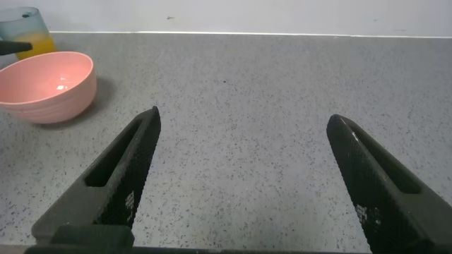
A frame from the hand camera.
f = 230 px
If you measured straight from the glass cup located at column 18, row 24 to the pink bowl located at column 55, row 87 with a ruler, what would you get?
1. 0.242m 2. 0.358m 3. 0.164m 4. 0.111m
3.
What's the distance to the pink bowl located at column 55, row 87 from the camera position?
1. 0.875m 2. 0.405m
2.
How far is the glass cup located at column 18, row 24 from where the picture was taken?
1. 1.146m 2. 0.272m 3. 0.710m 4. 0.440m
4.
